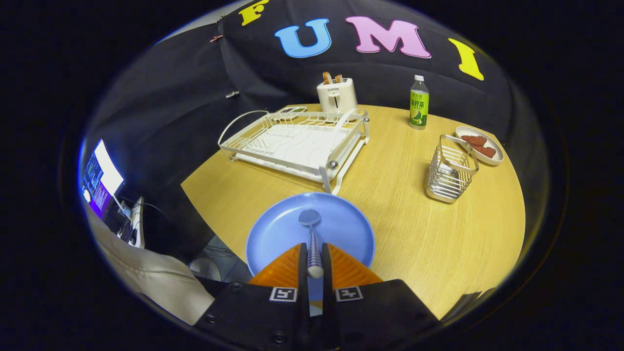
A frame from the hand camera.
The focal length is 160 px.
Q1. Find the distance between the white toaster located at x=336, y=94 and the camera. (in m)
A1. 0.428

Q2. Is the camera more than 0.4 metres away from the blue plate located at x=282, y=233? Answer yes or no.
A2. No.

Q3. Please report the distance between the lens and the green-labelled bottle located at x=419, y=103. (in m)
A3. 0.349

Q4. the depth at the wooden table located at x=404, y=224 in m?
A4. 0.240

